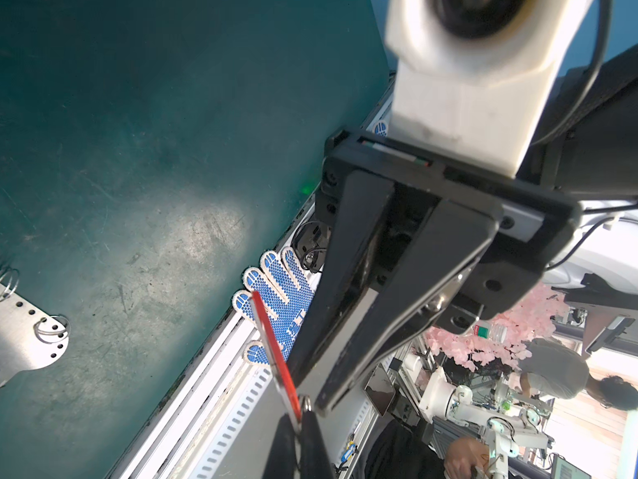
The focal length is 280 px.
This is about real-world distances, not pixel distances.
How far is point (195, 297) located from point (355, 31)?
0.434 meters

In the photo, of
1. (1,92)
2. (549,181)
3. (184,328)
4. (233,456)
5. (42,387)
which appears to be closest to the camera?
(549,181)

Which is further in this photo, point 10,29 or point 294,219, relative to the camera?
point 294,219

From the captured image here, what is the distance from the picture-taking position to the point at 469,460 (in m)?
0.822

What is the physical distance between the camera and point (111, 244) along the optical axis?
0.240 meters

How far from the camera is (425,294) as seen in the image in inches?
4.06

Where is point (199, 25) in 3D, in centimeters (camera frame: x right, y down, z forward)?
(-12.0, -19.5, 28.4)

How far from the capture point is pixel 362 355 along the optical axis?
0.102 metres

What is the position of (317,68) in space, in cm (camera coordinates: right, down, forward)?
(-0.5, -21.8, 41.0)

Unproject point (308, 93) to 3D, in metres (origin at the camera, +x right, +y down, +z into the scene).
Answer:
(-0.017, -0.186, 0.404)

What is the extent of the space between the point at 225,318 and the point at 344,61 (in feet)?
1.293

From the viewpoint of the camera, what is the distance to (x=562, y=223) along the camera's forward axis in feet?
0.364

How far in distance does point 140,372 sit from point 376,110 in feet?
1.703

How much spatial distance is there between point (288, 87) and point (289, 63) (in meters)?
0.025

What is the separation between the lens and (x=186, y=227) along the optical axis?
29.1 centimetres

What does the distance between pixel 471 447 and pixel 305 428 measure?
1.052 meters

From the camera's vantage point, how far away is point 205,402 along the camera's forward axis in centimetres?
33.4

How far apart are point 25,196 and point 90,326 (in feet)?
0.372

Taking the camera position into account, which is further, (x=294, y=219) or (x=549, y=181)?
(x=294, y=219)

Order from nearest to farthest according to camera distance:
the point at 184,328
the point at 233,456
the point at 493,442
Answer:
the point at 184,328
the point at 233,456
the point at 493,442

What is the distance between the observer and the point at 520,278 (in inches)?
4.89

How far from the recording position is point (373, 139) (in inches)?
5.32
